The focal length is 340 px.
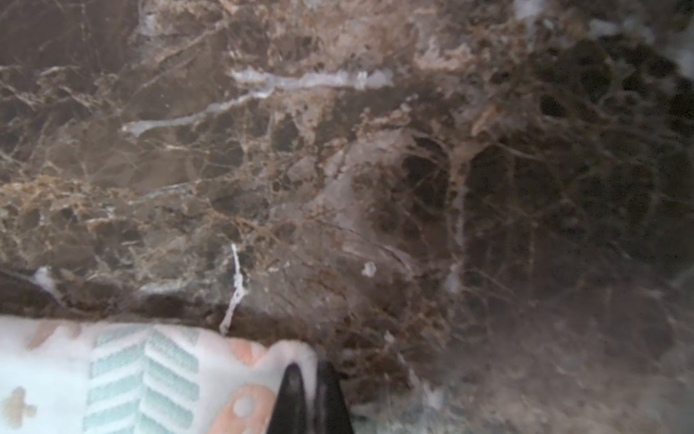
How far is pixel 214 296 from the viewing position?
103 millimetres

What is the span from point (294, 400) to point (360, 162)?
0.06 m

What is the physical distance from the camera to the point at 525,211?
0.333 ft

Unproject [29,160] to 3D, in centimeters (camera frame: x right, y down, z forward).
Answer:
(-10.2, -1.7, 9.6)

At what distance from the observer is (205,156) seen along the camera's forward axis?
0.10 metres

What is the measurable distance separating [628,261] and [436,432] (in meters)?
0.07

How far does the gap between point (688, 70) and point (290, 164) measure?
0.11 metres

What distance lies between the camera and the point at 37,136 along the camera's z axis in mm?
96

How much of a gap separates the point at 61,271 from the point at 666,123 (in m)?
0.18

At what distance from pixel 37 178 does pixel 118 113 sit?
3.4cm

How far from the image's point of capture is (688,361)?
0.11m

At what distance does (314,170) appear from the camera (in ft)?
0.32

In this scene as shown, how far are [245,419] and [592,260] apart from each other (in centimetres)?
10.6

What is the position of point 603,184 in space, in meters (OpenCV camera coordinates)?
(0.069, -0.009, 0.101)

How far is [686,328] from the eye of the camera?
10.6 centimetres

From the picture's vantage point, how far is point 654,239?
103mm

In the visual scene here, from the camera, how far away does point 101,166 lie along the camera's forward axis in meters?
0.10

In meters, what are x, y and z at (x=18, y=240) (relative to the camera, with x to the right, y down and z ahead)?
(-0.107, 0.007, 0.099)
